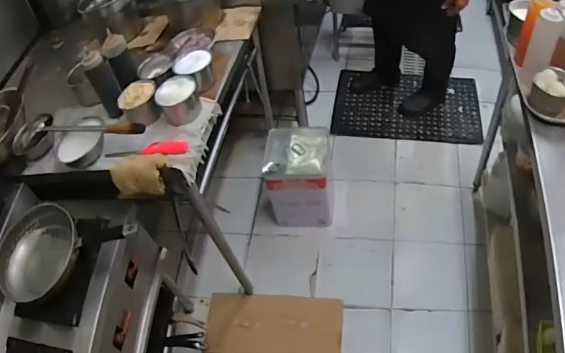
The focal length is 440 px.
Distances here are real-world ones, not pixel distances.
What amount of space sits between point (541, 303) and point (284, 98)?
135.0 cm

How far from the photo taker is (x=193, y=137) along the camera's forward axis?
3.609ft

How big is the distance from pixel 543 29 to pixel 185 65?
0.898m

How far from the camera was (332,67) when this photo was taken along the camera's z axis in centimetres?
218.3

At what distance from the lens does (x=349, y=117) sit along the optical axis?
2042 millimetres

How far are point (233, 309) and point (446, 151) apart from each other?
3.784 feet

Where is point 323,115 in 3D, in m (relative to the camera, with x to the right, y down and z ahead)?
(0.182, -0.287, 2.059)

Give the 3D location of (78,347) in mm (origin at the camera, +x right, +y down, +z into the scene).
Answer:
(-485, 345, 869)

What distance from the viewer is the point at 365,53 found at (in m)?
2.240

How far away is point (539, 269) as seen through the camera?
3.052ft

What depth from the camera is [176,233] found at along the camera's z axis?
159.3 cm

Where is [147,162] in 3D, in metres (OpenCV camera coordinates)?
(-0.325, -0.043, 1.020)

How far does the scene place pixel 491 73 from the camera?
215.2 centimetres

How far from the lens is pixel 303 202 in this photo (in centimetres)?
156.3

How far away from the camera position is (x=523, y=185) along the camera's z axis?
3.633 feet
